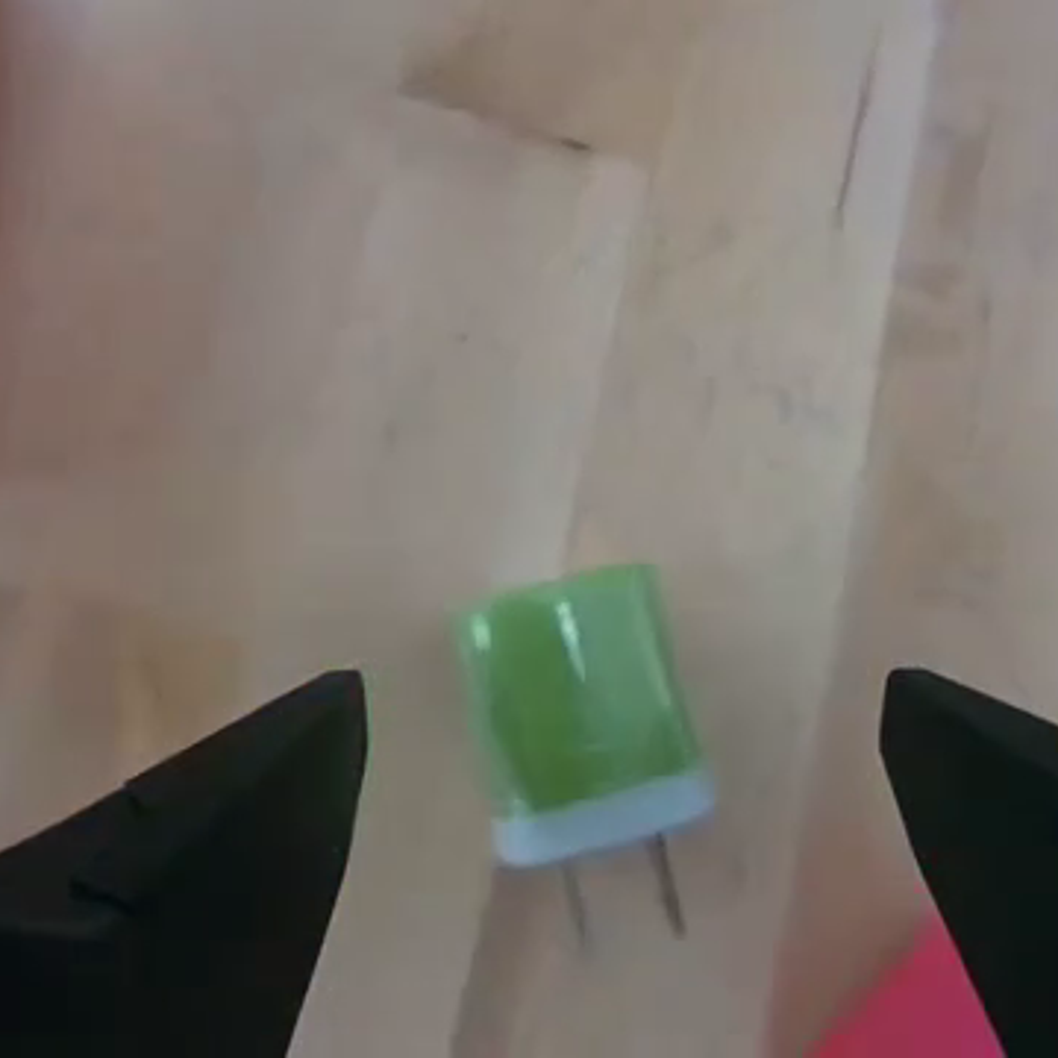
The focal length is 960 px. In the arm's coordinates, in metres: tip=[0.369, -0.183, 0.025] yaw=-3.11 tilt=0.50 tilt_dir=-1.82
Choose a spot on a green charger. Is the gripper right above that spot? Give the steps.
Green charger: pixel (586, 715)
Where the gripper would land: (619, 701)
Error right in the picture ~ -0.004 m
Error up in the picture ~ -0.002 m
Picture right, in the arm's axes = (cos(yaw), sin(yaw)) = (cos(-3.11), sin(-3.11)) = (-1.000, -0.032)
Picture up, in the arm's axes = (-sin(yaw), cos(yaw)) = (0.032, -1.000)
Move = error right * picture right + error up * picture up = -0.004 * (-1.000, -0.032) + (-0.002) * (0.032, -1.000) = (0.004, 0.002) m
Target = tip + move = (0.369, -0.183) + (0.004, 0.002) = (0.373, -0.181) m
Length of the move = sqrt(0.004**2 + 0.002**2) = 0.004 m
Lined up (within 0.02 m)? 0.004 < 0.02, so yes
